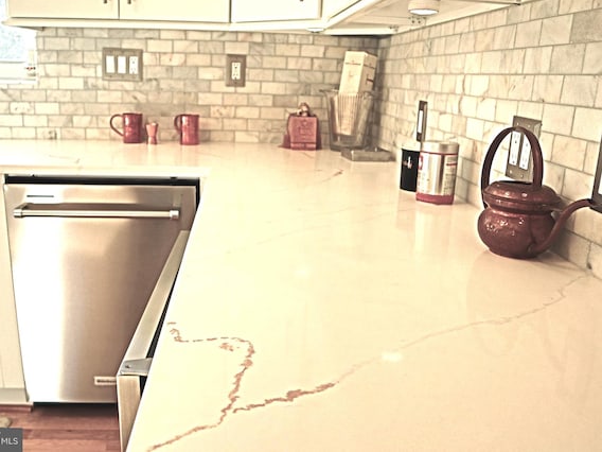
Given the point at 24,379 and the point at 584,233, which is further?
the point at 24,379

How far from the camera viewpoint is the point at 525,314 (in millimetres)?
911

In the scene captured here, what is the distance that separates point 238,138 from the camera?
9.21 ft

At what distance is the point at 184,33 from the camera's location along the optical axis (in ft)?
8.72

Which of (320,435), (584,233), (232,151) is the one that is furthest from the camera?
(232,151)

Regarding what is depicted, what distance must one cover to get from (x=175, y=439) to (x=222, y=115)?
7.67 ft

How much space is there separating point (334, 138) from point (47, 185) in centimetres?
121

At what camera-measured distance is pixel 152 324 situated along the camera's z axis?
3.55 ft

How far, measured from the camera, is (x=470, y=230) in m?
1.39

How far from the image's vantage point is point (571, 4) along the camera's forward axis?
1.19 meters

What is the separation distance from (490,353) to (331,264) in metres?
0.39

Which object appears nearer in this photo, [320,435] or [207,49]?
[320,435]

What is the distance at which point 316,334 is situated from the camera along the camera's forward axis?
806mm

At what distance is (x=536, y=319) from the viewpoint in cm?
89

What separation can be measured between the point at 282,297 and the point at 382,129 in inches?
71.1

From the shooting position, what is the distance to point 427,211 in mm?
1563

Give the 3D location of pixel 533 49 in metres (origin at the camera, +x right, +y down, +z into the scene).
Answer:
(0.51, -0.39, 1.33)

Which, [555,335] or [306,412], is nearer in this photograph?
[306,412]

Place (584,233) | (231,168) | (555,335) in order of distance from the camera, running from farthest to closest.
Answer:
1. (231,168)
2. (584,233)
3. (555,335)

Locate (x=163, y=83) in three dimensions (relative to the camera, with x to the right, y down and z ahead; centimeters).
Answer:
(-62, -65, 271)

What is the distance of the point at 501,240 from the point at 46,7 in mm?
2039

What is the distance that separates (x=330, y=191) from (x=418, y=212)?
0.31m

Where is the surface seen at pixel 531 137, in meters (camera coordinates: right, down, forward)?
(0.44, -0.17, 1.15)
